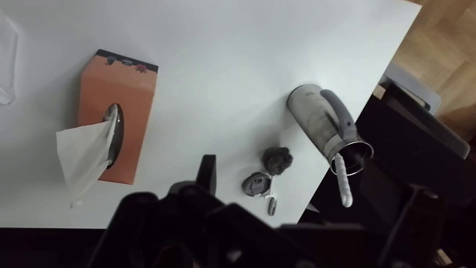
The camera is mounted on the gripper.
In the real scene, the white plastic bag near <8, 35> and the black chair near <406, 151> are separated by 104 cm, point to point.
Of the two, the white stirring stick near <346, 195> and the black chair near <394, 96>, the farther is the black chair.
